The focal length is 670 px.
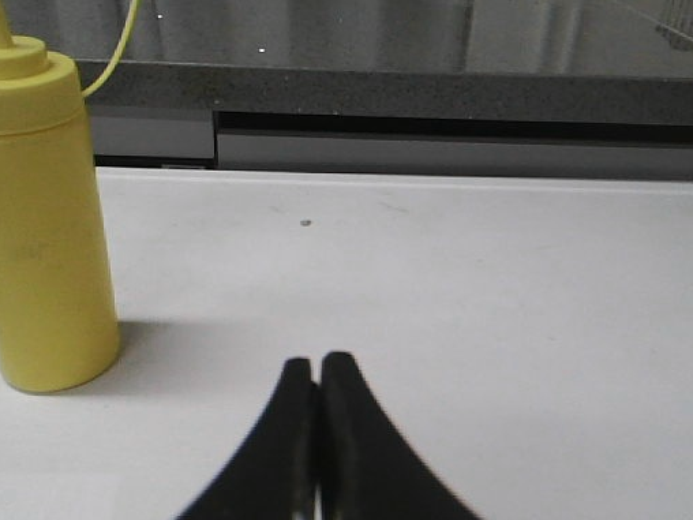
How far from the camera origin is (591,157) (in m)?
0.607

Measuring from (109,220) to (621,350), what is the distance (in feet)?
1.200

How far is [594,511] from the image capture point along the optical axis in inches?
12.19

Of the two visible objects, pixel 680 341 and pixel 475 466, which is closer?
pixel 475 466

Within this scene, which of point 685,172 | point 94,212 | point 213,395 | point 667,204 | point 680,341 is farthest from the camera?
point 685,172

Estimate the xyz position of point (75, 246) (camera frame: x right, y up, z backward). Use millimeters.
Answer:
(-129, 6, -316)

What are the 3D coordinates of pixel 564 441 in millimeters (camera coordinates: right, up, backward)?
(107, -89, -343)

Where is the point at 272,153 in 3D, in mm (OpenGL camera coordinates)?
(-67, 95, -595)

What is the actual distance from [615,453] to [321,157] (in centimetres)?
35.3

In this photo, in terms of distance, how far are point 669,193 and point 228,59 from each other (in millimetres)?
394

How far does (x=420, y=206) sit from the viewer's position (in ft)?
1.804

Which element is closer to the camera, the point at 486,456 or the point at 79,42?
the point at 486,456

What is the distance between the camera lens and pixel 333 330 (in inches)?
16.07

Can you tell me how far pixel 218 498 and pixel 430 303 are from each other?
0.370 metres

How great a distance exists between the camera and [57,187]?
0.974 ft

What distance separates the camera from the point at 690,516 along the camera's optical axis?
311mm

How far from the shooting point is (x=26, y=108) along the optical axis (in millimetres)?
274

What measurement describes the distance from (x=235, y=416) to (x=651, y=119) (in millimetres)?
430

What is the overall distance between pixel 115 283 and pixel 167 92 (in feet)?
0.615

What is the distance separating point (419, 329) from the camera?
414 millimetres

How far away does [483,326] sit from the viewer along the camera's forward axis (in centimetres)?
41.9

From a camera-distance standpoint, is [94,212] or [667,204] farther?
[667,204]

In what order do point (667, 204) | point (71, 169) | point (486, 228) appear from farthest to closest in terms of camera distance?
point (667, 204) → point (486, 228) → point (71, 169)
